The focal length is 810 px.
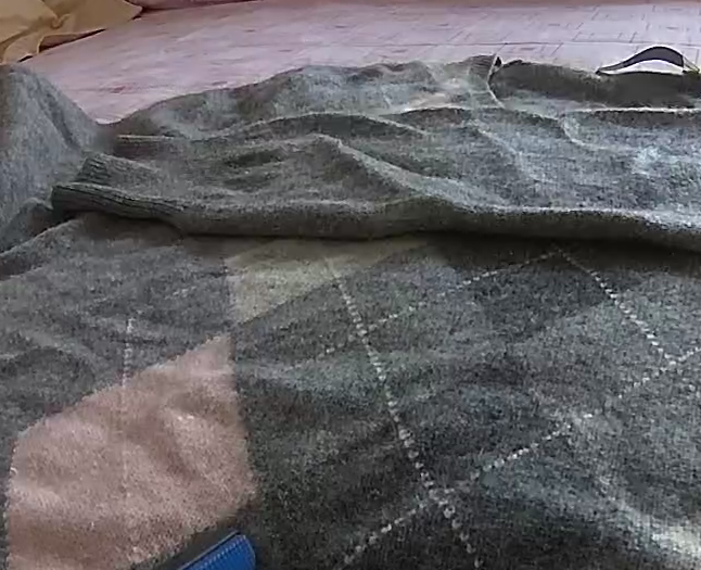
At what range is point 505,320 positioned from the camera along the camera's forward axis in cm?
18.9

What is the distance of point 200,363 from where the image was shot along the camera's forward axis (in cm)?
19.6

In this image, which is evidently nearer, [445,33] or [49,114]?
[49,114]

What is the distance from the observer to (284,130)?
0.325 metres

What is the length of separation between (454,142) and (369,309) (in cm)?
10.3

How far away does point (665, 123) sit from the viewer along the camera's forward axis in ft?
0.929

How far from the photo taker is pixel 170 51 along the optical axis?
0.585m

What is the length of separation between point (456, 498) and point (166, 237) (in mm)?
156

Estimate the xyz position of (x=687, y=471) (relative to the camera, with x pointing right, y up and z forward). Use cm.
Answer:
(6.2, -3.4, 13.7)

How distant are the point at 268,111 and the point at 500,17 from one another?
0.262 metres

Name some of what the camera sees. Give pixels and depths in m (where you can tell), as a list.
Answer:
- grey argyle sweater (514, 402): 0.163 m
- grey band (653, 55)

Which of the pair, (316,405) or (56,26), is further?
(56,26)

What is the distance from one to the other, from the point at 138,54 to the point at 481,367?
507mm

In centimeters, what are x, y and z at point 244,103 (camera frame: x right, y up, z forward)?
(-5.3, 8.7, 38.3)

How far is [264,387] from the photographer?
7.20 inches

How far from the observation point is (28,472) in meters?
0.172

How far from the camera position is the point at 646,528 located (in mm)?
128

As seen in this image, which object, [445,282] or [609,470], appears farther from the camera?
[445,282]
